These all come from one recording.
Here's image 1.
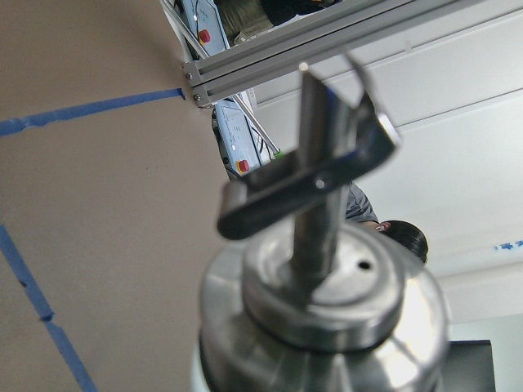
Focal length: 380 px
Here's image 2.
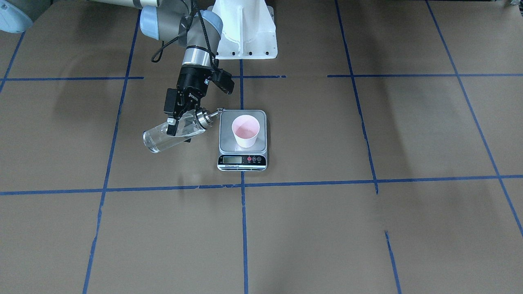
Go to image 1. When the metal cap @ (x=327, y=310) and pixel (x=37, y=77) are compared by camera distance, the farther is pixel (x=37, y=77).
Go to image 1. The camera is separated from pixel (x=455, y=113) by 229.0 centimetres.
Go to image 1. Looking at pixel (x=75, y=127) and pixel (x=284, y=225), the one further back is pixel (x=75, y=127).
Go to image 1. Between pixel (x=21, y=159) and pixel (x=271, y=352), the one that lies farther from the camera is pixel (x=21, y=159).
